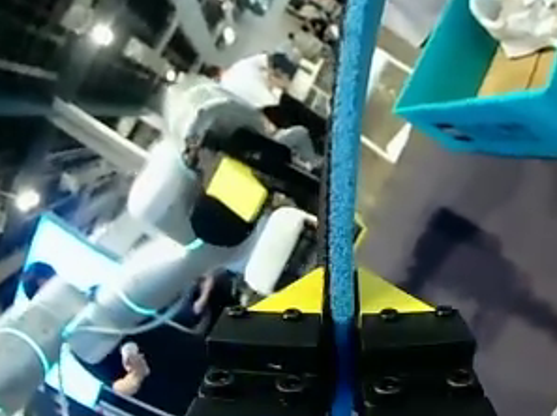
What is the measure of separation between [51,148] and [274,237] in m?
5.67

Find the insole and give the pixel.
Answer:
(364,23)

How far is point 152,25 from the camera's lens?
21.251 feet

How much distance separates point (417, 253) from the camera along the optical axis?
633 millimetres

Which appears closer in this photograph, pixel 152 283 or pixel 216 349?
pixel 216 349

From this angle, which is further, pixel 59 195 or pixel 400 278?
pixel 59 195

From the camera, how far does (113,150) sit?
5.80m

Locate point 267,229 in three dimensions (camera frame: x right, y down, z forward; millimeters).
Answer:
(-56, 106, 1927)

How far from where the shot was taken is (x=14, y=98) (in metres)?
4.64

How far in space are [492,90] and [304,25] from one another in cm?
602.2

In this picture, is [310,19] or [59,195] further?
[59,195]

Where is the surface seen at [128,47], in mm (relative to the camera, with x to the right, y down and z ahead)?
(-2797, -2703, 6327)

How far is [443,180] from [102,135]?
19.774ft

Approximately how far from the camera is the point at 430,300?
54.2 centimetres

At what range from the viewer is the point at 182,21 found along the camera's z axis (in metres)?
6.49

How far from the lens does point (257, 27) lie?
640.7cm

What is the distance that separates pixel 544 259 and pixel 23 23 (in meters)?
5.75

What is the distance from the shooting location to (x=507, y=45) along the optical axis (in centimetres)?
53.3
